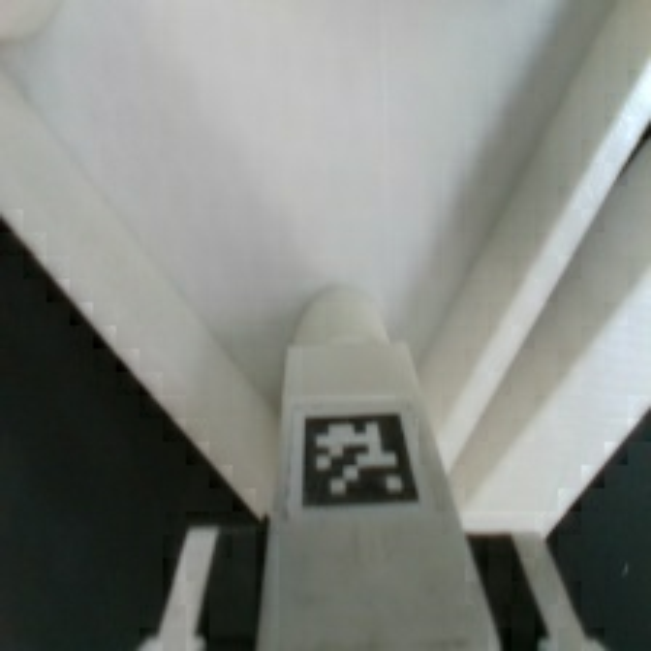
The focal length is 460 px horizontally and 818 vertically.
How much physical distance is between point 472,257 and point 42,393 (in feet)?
0.449

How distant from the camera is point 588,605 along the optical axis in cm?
16.8

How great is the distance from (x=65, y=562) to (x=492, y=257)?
5.93 inches

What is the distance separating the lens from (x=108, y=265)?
0.120 m

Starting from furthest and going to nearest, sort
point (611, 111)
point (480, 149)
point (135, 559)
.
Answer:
1. point (135, 559)
2. point (480, 149)
3. point (611, 111)

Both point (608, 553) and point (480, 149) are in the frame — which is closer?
point (480, 149)

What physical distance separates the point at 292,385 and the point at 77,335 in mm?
85

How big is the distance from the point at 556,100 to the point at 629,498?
0.085 metres

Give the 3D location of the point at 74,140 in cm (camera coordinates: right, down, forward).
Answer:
(-7.2, -2.9, 13.0)

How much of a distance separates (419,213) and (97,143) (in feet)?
0.309

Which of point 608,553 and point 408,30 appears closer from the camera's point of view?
point 408,30

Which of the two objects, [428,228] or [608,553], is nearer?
[428,228]

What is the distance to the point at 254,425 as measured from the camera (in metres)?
0.136

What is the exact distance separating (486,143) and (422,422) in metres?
0.070

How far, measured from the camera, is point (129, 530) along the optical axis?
0.509ft

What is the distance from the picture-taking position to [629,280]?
0.121 metres

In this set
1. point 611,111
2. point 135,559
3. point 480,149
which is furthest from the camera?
point 135,559

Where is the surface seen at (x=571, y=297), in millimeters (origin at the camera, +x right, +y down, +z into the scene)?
(67, -4, 129)

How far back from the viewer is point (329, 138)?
13.3cm

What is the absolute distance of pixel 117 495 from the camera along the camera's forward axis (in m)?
0.152

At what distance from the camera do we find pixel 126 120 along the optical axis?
0.427 feet

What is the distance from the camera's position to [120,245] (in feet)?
0.421

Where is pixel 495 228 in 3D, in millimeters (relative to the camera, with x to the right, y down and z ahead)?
(51, -16, 141)
